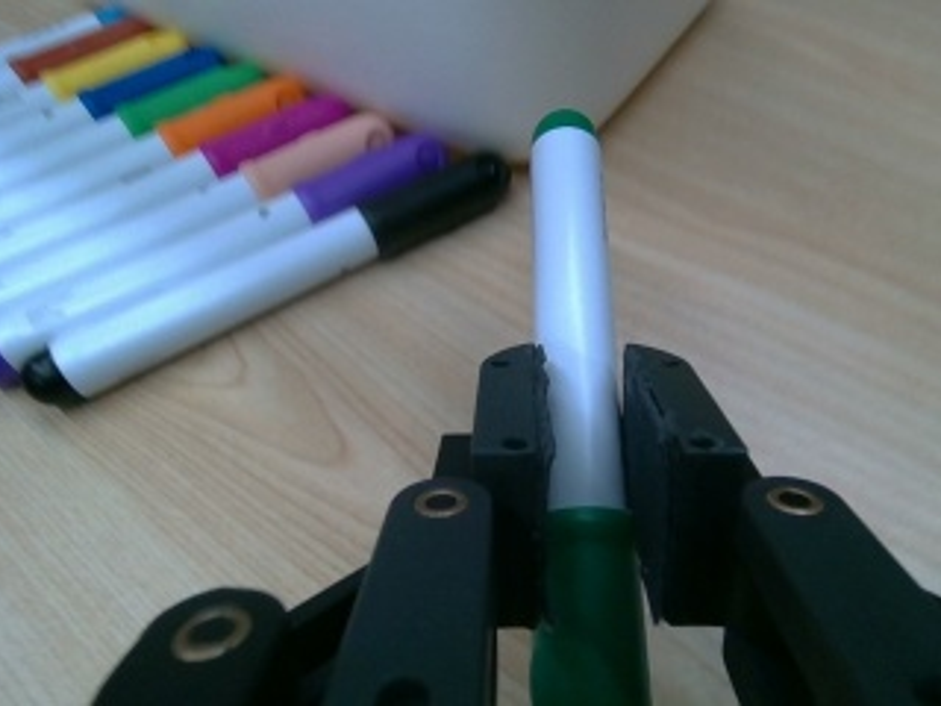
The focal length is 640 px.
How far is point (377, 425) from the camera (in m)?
0.157
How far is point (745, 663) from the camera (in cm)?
7.1
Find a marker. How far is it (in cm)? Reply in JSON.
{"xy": [101, 351], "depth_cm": 15.4}
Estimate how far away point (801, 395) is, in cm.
16.1
